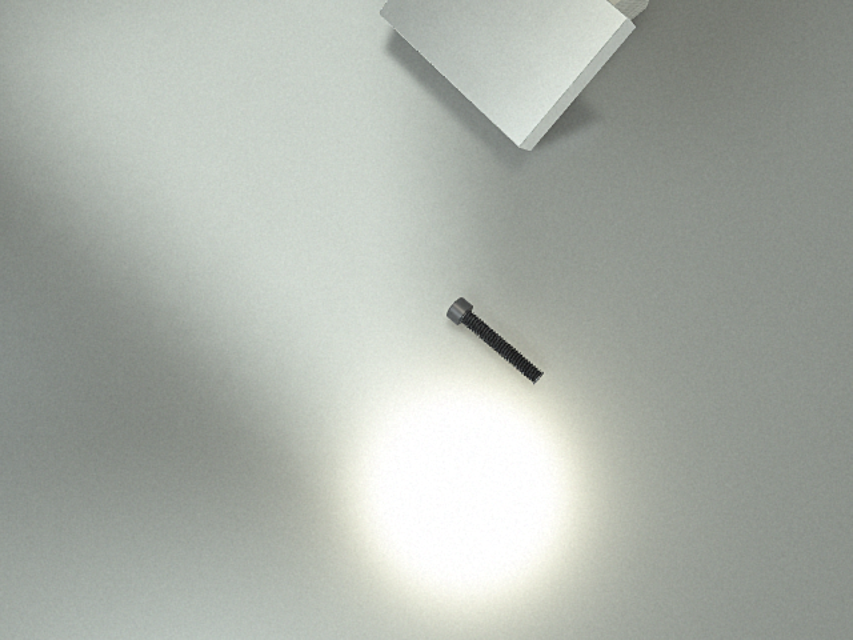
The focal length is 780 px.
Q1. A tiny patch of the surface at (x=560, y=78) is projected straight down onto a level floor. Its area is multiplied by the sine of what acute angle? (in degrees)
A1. 58°

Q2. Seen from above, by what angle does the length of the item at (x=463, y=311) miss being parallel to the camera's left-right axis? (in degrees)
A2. 42°

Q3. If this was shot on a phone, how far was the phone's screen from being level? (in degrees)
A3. 17°

